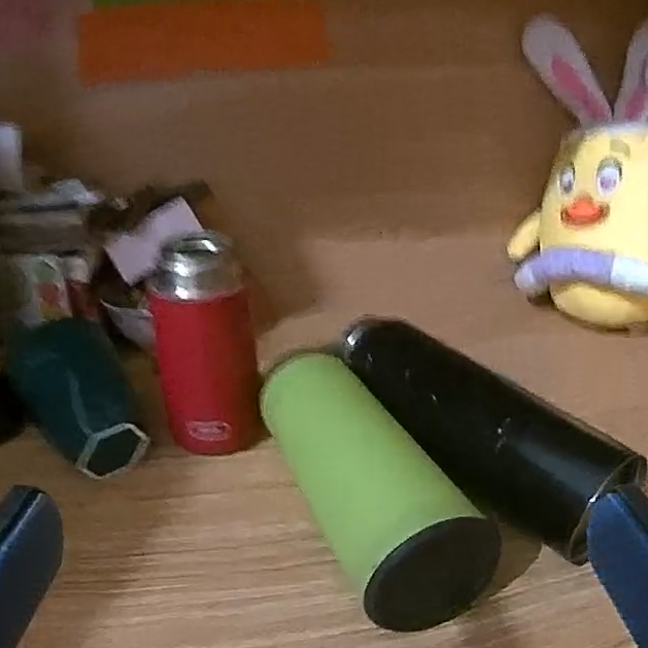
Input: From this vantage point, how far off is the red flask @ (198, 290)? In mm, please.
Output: 340 millimetres
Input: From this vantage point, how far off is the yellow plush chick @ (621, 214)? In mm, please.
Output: 460 millimetres
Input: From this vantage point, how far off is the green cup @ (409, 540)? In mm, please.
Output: 234 millimetres
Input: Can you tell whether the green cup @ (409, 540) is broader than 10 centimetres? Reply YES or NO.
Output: NO
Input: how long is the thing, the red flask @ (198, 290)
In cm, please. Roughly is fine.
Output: 13 centimetres
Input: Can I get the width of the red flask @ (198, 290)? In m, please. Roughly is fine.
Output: 0.06 metres
